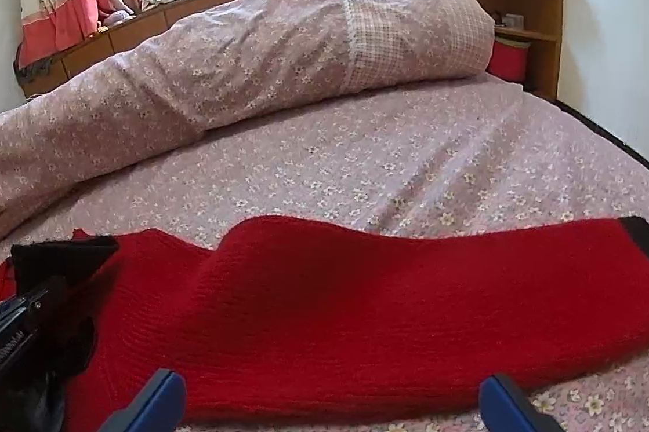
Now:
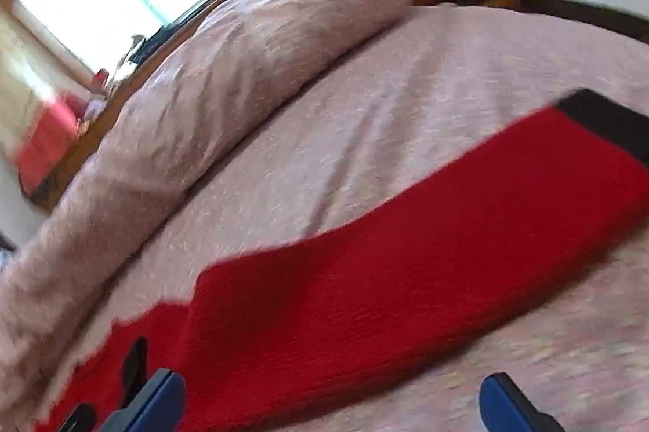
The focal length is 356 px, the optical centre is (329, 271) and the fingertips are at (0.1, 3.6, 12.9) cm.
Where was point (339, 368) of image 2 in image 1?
[392, 380]
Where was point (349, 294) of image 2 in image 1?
[418, 307]
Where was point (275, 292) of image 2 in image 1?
[335, 274]
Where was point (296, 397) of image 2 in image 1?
[338, 398]
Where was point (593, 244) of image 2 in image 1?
[638, 338]
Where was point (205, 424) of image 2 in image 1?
[209, 401]
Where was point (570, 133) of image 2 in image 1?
[627, 247]
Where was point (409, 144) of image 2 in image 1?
[485, 193]
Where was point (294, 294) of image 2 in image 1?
[357, 285]
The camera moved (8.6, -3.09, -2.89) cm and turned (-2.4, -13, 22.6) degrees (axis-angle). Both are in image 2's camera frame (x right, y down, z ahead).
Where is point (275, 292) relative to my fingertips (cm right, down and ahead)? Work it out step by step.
In image 1: (335, 274)
Lens distortion: small
With the camera's turn undone = (335, 274) rotated by (2.4, 13, -22.6) degrees = (413, 241)
Disparity in x = 413 - 275 = 138 px
Pixels from centre = 413 - 329 = 84 px
Depth = (focal length × move right - pixels from centre × move ahead) / disparity = (356 × 8.6 - 84 × (-2.89)) / 138 = (3061.6 - (-242.76)) / 138 = 3304.36 / 138 = 23.9 cm
Right of the camera = (x - centre x) × depth / focal length = (275 - 329) × 23.9 / 356 = -3.6 cm
Down from the camera = (y - centre y) × depth / focal length = (292 - 271) × 23.9 / 356 = 1.4 cm
Offset = (right, down, depth) - fingertips = (-3.6, 1.4, 23.9) - (0.1, 3.6, 12.9) = (-3.7, -2.2, 11.0) cm
Between the fingers? no
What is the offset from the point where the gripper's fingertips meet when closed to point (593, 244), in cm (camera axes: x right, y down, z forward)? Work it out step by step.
In image 1: (638, 338)
Lens distortion: too large to triangulate
Depth ≈ 12.8 cm
Right of the camera ≈ 11.9 cm
Down from the camera ≈ -1.2 cm
Offset = (right, down, depth) - fingertips = (11.9, -1.2, 12.8) - (0.1, 3.6, 12.9) = (11.8, -4.8, -0.1) cm
Between the fingers? no
